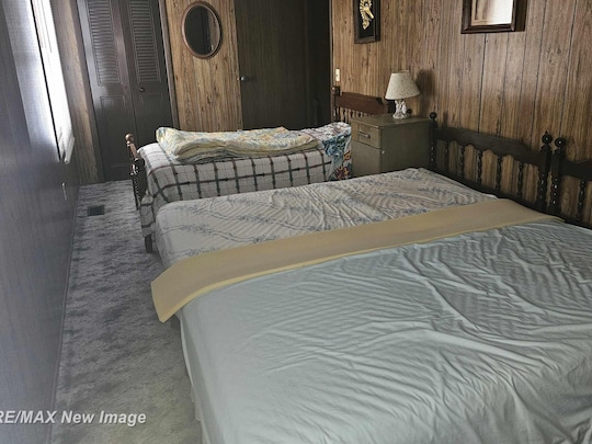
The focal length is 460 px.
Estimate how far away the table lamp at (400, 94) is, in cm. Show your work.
Edges: (402, 70), (402, 119)
True span ≈ 35.5 cm
Span in pixels = 119 - 70 = 49 px
Distance = focal length × true span / span in pixels = 460 × 35.5 / 49 = 333.3 cm
